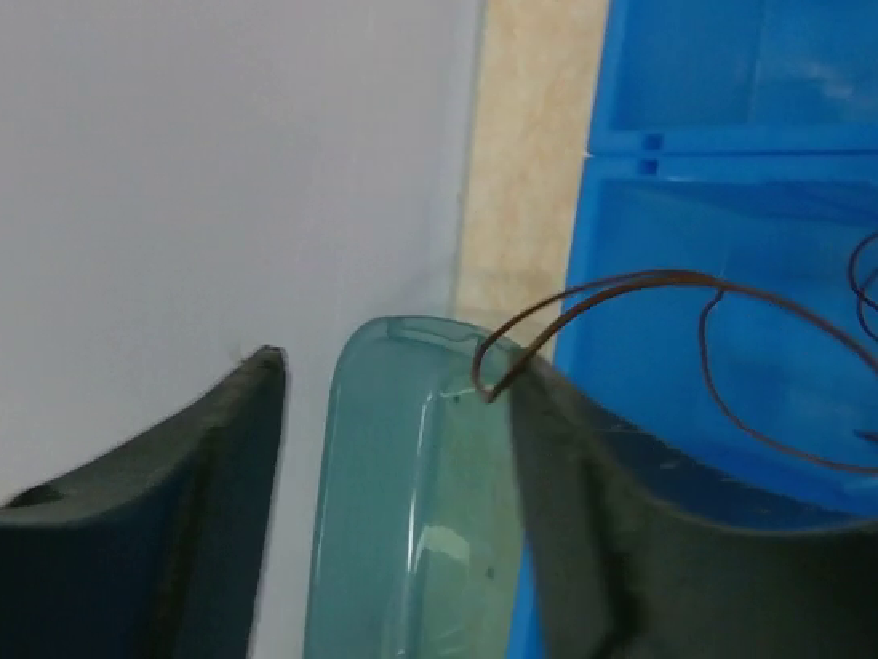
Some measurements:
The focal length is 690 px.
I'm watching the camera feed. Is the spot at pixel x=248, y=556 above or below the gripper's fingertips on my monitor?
Below.
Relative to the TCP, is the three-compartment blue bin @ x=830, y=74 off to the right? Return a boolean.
True
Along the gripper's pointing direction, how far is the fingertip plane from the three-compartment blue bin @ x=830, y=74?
About 21.5cm.
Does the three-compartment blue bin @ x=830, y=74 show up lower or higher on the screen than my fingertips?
Higher.
